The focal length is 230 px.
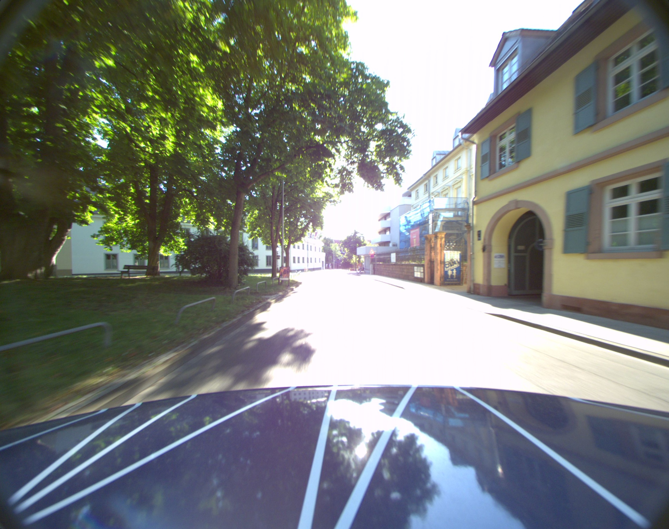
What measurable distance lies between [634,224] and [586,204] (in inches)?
44.2

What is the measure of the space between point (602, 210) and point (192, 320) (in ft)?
37.8

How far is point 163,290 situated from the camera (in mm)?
10365

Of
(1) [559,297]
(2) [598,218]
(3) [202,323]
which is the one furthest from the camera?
(1) [559,297]

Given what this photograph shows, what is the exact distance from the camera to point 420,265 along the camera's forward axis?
17.7 m

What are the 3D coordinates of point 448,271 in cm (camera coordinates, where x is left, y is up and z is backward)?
(-733, -31, -1532)

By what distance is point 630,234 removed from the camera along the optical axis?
587 cm

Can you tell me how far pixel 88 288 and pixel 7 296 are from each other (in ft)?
9.61

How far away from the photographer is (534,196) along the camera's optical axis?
8.27 m

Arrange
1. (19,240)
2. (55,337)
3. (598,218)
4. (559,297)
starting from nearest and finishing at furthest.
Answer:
(55,337)
(598,218)
(559,297)
(19,240)

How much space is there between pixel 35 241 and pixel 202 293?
22.1 ft

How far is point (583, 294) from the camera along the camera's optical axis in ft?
22.0

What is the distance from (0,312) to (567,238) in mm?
14784

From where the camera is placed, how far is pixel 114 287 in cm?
1015

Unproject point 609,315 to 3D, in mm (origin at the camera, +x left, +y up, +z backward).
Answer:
(-7057, -1250, -6051)

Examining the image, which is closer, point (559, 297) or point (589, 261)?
point (589, 261)

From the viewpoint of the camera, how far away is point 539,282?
10748mm

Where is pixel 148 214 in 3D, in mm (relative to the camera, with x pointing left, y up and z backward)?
(15285, 4285, -19211)

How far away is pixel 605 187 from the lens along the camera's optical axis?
6.29 meters

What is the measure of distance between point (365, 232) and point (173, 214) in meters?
39.1

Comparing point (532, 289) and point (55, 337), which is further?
point (532, 289)

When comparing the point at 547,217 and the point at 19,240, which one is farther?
the point at 19,240

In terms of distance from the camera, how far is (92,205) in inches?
386
